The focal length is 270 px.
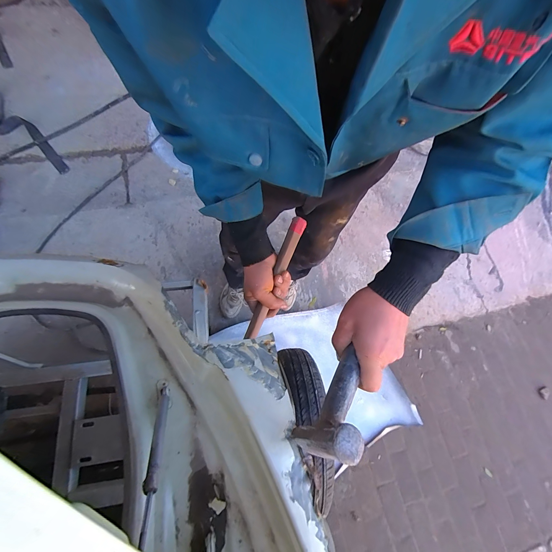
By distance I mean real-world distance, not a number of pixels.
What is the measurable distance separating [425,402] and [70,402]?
1.435 meters

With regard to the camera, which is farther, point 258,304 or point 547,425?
point 547,425

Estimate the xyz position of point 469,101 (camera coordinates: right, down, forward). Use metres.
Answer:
(0.161, -0.146, 0.222)

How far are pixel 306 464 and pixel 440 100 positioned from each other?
424mm

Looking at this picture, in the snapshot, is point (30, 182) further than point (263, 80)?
Yes

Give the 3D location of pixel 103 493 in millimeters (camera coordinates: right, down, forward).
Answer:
(-414, 521, 637)

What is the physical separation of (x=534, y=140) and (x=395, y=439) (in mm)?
1379

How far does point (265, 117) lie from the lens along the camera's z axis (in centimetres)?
25.6

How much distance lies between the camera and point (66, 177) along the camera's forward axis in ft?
3.904

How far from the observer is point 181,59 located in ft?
0.699

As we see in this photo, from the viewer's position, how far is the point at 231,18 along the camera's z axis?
0.151m

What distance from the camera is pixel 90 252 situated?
1140mm

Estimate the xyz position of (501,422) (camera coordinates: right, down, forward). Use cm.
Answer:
(113.2, 73.6, 133.2)

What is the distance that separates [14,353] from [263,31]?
53.68 inches

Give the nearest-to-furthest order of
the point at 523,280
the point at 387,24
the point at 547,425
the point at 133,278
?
the point at 387,24 < the point at 133,278 < the point at 547,425 < the point at 523,280

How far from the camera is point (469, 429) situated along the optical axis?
4.254 feet

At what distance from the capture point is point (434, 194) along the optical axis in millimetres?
329

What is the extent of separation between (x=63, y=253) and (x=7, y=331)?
1.153 feet

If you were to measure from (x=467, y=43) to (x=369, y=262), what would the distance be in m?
1.293

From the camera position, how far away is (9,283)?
49.0 centimetres

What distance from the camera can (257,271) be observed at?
19.44 inches

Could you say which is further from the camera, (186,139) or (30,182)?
(30,182)

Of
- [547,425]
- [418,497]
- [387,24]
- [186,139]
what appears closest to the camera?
[387,24]
